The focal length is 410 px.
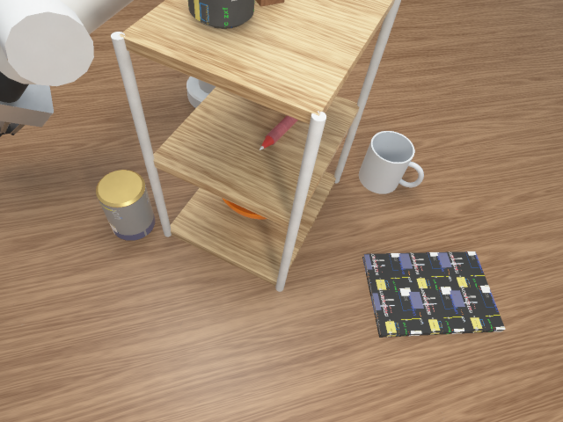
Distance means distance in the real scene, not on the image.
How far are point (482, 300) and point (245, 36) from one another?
57.4 centimetres

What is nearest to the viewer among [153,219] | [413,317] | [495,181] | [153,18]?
[153,18]

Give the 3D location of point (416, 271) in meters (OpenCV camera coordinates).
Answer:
(0.237, 0.106, 0.718)

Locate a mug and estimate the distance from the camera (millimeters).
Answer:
(383,170), 769 millimeters

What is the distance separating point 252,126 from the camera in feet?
2.025

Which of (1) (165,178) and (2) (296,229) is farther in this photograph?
(1) (165,178)

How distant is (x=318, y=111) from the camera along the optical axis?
0.376 meters

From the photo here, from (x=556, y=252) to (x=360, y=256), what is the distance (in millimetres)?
388

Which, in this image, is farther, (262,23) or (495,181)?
(495,181)

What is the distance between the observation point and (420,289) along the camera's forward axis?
0.698 meters

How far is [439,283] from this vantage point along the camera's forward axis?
0.708m

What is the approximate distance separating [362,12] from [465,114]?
24.30 inches

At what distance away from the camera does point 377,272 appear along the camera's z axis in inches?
27.93

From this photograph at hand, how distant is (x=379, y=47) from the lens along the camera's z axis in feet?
1.886

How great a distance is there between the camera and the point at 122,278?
0.671 metres

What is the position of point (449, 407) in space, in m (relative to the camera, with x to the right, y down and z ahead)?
(0.250, 0.291, 0.607)

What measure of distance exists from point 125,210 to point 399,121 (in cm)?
64.1

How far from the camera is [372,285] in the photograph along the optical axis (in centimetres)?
69.4

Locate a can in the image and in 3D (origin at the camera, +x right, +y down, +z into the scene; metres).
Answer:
(126,204), at (-0.237, -0.010, 0.625)

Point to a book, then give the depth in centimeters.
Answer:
[430, 294], 69.5 centimeters
